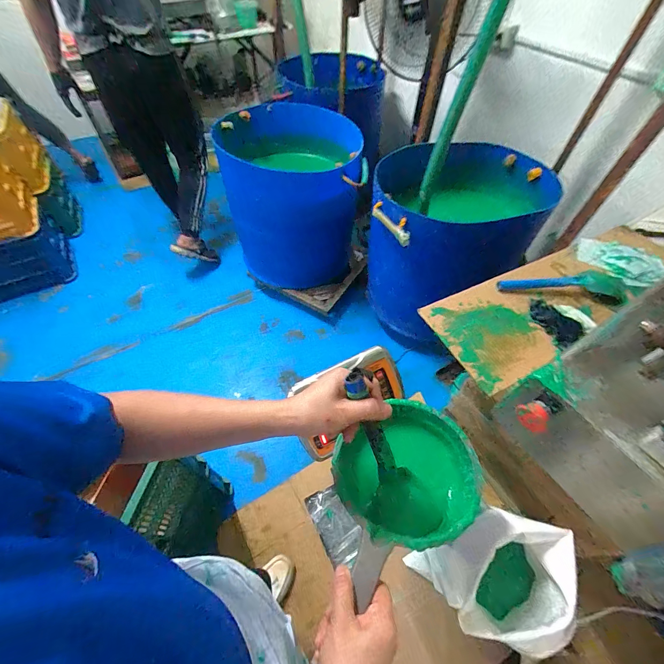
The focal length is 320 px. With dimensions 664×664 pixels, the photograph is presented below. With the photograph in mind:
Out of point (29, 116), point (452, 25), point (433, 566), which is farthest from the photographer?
point (29, 116)

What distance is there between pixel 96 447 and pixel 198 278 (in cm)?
168.9

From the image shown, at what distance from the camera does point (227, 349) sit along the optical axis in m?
1.632

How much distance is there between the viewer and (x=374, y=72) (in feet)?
5.761

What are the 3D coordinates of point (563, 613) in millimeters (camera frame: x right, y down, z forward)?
(292, 357, 402)

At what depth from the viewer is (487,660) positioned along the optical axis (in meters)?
0.525

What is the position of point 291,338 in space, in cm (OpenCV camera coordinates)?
(-20.6, 3.4, 161.8)

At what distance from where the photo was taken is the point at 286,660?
423 mm

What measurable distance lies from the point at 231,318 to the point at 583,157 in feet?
5.548

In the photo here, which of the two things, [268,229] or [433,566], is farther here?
[268,229]

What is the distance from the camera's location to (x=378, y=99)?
178.8 cm

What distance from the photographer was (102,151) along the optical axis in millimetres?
2203

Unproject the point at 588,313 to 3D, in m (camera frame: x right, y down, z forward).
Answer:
(0.552, -0.040, 0.683)

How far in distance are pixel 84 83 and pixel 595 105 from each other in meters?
2.517

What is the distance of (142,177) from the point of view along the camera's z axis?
2.342m

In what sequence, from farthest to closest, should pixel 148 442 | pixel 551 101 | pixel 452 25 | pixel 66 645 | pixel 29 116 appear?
pixel 29 116
pixel 551 101
pixel 452 25
pixel 148 442
pixel 66 645

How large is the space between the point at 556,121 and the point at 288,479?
2.072 metres

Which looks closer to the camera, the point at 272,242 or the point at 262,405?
the point at 262,405

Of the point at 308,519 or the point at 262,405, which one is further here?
the point at 308,519

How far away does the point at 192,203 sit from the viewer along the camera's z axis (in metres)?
1.805

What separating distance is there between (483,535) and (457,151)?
4.333 feet

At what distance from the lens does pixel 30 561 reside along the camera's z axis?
0.582 ft

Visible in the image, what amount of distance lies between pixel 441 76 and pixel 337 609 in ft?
4.750
